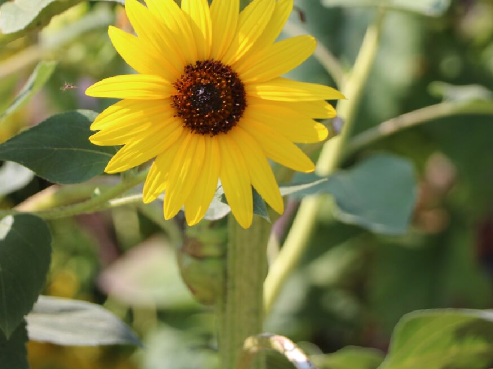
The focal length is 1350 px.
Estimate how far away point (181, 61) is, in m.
0.465
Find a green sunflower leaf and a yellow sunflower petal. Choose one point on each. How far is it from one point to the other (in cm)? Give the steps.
Green sunflower leaf: pixel (57, 149), depth ≈ 48.5 cm
Yellow sunflower petal: pixel (236, 181), depth ≈ 46.0 cm
Gap across the image ≈ 6.5 cm
Depth gap = 48.5 - 46.0 = 2.5 cm
Total distance = √(gap across the image² + depth gap²) = √(6.5² + 2.5²) = 7.0 cm
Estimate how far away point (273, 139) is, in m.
0.467
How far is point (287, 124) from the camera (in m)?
0.464
